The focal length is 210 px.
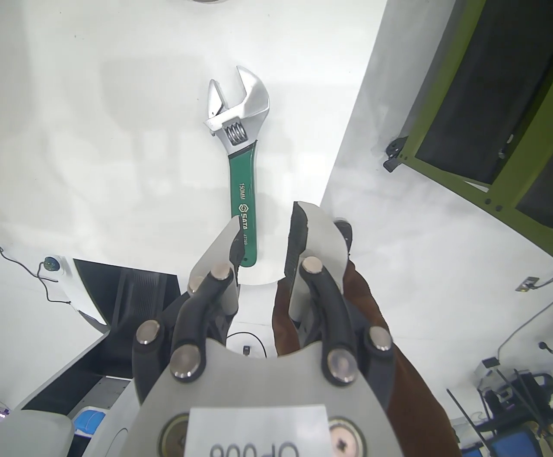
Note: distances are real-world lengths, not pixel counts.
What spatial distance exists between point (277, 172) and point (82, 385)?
2.639 feet

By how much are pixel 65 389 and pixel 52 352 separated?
1.506 meters

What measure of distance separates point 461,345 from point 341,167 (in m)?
1.749

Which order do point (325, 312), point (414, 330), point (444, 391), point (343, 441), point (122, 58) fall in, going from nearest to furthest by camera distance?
point (343, 441), point (325, 312), point (122, 58), point (414, 330), point (444, 391)

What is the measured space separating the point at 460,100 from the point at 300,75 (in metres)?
0.686

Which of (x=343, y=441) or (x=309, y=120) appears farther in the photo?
(x=309, y=120)

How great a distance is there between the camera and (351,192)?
0.798 metres

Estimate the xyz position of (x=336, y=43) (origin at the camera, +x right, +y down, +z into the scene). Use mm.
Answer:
(38, -102, 111)

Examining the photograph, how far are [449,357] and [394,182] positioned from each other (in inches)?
65.70

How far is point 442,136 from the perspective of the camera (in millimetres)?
561

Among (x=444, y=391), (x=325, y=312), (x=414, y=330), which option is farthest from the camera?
(x=444, y=391)

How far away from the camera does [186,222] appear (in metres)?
0.180

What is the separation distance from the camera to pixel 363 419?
4.8cm

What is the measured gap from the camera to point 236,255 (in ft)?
0.345

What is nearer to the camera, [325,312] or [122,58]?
[325,312]

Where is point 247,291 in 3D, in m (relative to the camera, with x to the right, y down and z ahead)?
(-0.119, 0.368, 1.107)

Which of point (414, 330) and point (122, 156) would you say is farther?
point (414, 330)

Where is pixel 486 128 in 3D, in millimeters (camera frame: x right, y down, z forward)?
(647, -280, 554)

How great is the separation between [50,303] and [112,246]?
1.590m

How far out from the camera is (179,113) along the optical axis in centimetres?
13.4

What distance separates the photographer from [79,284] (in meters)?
0.599

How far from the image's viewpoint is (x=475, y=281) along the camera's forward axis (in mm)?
1073

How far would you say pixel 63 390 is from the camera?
459 millimetres
